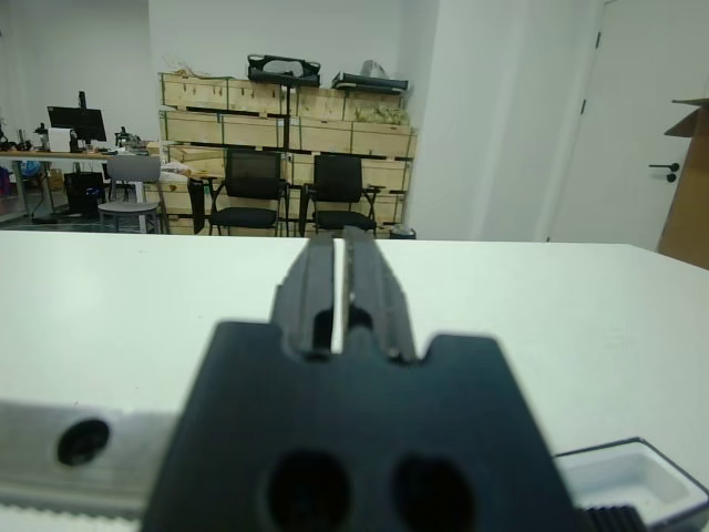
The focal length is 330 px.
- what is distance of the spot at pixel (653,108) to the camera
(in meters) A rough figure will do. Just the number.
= 1.93
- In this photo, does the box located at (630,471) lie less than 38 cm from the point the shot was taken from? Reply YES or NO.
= YES
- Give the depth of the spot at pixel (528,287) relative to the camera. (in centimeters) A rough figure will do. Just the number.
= 48
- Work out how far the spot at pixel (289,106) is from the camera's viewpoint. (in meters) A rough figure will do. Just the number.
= 2.43
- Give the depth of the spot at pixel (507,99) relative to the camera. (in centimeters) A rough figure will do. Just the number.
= 240
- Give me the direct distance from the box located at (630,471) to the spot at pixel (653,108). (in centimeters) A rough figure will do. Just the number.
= 272
